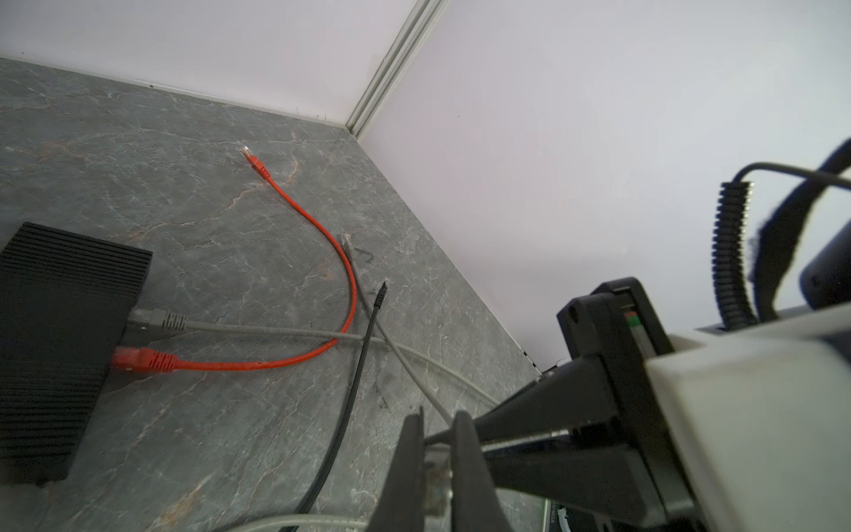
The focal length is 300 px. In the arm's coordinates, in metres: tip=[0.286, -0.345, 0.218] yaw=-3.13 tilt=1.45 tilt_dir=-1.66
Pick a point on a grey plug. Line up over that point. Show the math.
Grey plug: at (435, 471)
Spot straight below the gripper: below the image
Offset right in the image: about 0.000 m
Offset up in the image: about -0.011 m, ignoring height (the point only appears above the landing spot because of the viewpoint)
Image right, in the arm's axes = (cos(yaw), sin(yaw)) = (cos(-3.13), sin(-3.13)) = (-1.000, -0.012)
Image up, in the arm's axes = (-sin(yaw), cos(yaw)) = (0.012, -1.000)
Move = offset right * image right + offset up * image up = 0.000 * (-1.000, -0.012) + (-0.011) * (0.012, -1.000) = (0.000, 0.011) m
Target = tip + move = (0.286, -0.345) + (0.000, 0.011) = (0.286, -0.334) m
Distance to move = sqrt(0.000^2 + 0.011^2) = 0.011 m
Lined up to begin with (within 0.02 m)? 0.011 < 0.02, so yes
